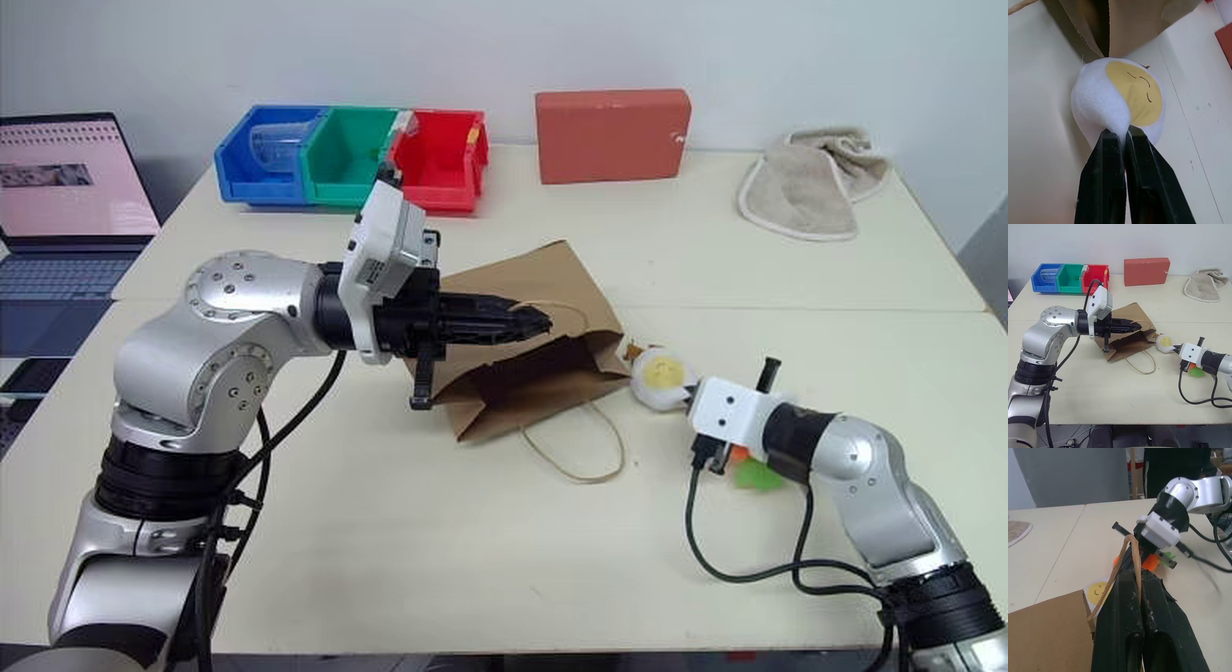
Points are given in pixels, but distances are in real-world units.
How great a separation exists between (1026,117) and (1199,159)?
219mm

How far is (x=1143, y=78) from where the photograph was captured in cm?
13.6

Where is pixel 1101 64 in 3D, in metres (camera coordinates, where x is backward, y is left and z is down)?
(-0.125, 0.012, -0.032)

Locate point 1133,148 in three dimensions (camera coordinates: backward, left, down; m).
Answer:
(-0.075, -0.005, 0.014)

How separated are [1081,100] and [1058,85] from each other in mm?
46

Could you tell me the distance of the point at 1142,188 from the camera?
0.061 m

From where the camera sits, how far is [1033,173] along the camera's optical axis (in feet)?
0.362

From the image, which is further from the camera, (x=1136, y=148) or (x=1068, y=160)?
(x=1068, y=160)

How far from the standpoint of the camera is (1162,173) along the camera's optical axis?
0.067 meters

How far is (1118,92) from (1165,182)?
57mm

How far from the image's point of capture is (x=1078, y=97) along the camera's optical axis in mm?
104

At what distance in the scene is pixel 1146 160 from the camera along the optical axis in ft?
0.229

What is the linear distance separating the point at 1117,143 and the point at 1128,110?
0.029 metres

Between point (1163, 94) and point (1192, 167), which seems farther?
point (1192, 167)

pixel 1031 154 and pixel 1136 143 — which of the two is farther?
pixel 1031 154

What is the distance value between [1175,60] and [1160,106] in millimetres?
190

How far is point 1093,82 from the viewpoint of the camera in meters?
0.108

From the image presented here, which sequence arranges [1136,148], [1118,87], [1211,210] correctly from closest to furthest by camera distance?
[1136,148]
[1118,87]
[1211,210]

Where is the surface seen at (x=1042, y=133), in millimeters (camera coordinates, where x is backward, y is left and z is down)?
(-121, 52, 14)

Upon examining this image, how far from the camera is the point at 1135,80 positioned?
4.98 inches

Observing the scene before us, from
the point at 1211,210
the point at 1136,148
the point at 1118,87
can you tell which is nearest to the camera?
the point at 1136,148

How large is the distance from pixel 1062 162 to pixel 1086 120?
4.3 centimetres

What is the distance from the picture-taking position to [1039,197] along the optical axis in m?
0.109
